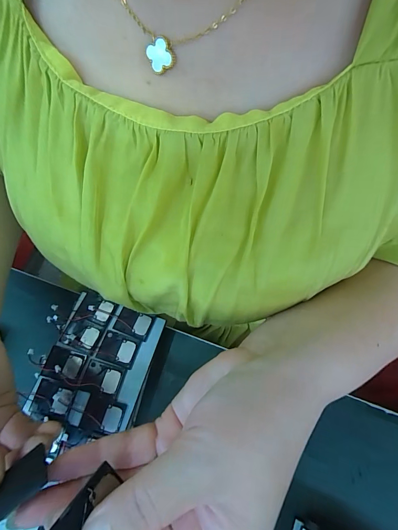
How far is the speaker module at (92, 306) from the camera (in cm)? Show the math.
Edge pixels: (76, 302), (109, 319)
Real size ~ 3.2 cm
Size in pixels = sqrt((109 - 76)**2 + (319 - 302)**2) = 37 px
Focal length ~ 300 px
Depth = focal length * real size / size in pixels = 300 * 3.2 / 37 = 25.9 cm
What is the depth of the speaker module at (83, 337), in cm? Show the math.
Edge pixels: (65, 329), (98, 340)
Real size ~ 3.0 cm
Size in pixels = sqrt((98 - 65)**2 + (340 - 329)**2) = 35 px
Depth = focal length * real size / size in pixels = 300 * 3.0 / 35 = 25.7 cm
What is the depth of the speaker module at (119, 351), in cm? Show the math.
Edge pixels: (101, 342), (133, 357)
Real size ~ 2.9 cm
Size in pixels = sqrt((133 - 101)**2 + (357 - 342)**2) = 35 px
Depth = focal length * real size / size in pixels = 300 * 2.9 / 35 = 24.9 cm
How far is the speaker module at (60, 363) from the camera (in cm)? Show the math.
Edge pixels: (46, 358), (81, 371)
Real size ~ 3.0 cm
Size in pixels = sqrt((81 - 46)**2 + (371 - 358)**2) = 37 px
Depth = focal length * real size / size in pixels = 300 * 3.0 / 37 = 24.3 cm
